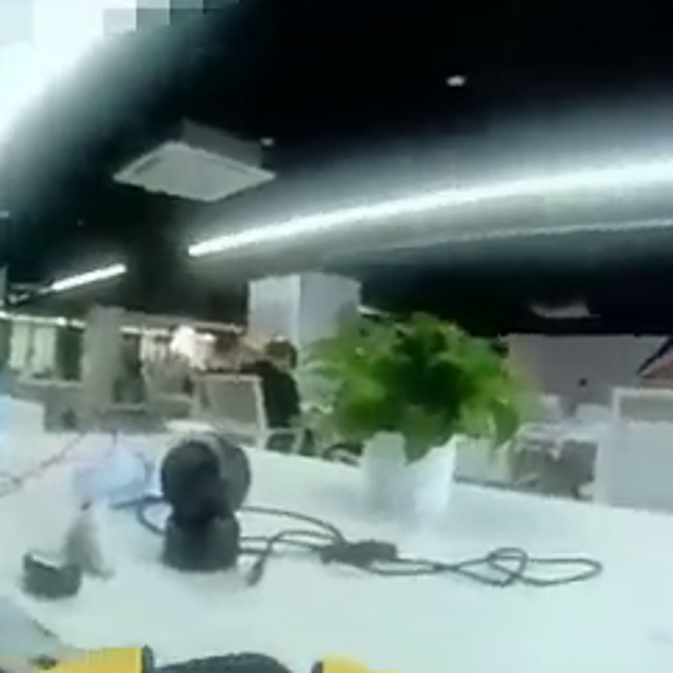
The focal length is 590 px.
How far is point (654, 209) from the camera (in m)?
3.769
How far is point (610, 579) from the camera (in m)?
0.573
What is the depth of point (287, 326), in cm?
496.0
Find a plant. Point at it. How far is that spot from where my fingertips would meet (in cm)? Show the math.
Where the fingertips would meet: pixel (308, 622), depth ≈ 12.8 cm
Plant: pixel (415, 379), depth ≈ 85.2 cm
Ahead = object depth - fingertip depth = 85.2 - 12.8 = 72.4 cm
Right of the fingertips ≈ 21.9 cm
Down from the fingertips ≈ -5.7 cm
Distance = sqrt(ahead^2 + right^2 + down^2) = sqrt(72.4^2 + 21.9^2 + (-5.7)^2) = 75.9 cm
